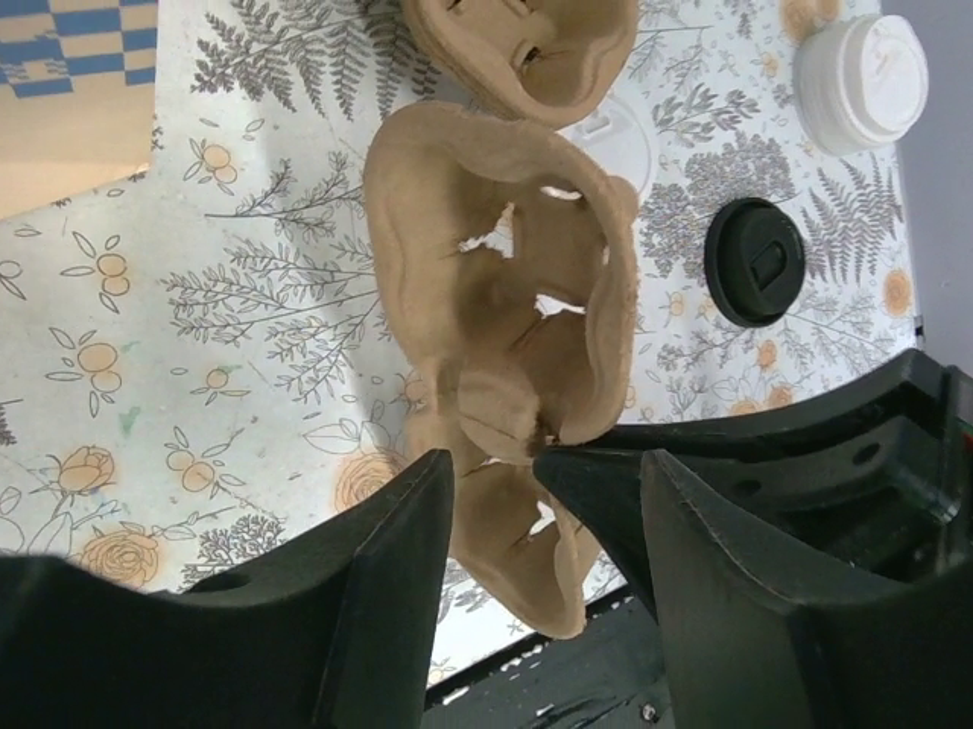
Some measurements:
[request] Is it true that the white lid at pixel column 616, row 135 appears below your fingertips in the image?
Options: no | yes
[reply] no
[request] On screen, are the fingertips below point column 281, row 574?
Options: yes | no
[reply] no
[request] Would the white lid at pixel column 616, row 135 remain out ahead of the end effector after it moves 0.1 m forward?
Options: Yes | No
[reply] Yes
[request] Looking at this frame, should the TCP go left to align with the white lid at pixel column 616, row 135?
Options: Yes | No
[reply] No
